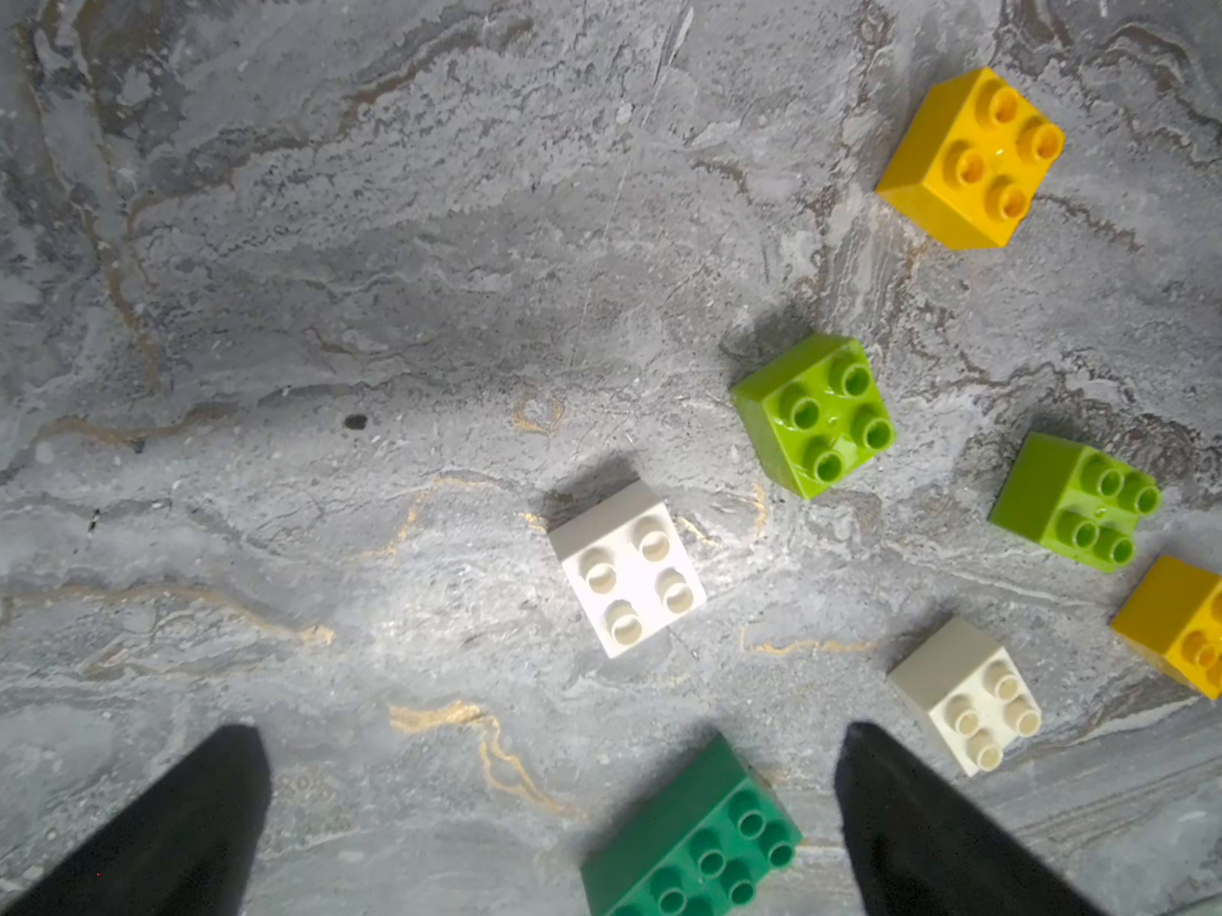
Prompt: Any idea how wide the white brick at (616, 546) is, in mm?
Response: Just about 31 millimetres.

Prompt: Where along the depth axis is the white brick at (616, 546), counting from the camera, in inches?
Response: Roughly 6.5 inches from the viewpoint.

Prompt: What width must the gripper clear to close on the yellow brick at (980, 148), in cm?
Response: 3.6 centimetres or so.

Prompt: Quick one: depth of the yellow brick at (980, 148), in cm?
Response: Estimated at 16.0 centimetres.

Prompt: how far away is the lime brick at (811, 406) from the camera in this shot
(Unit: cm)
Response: It's roughly 16.3 centimetres from the lens.

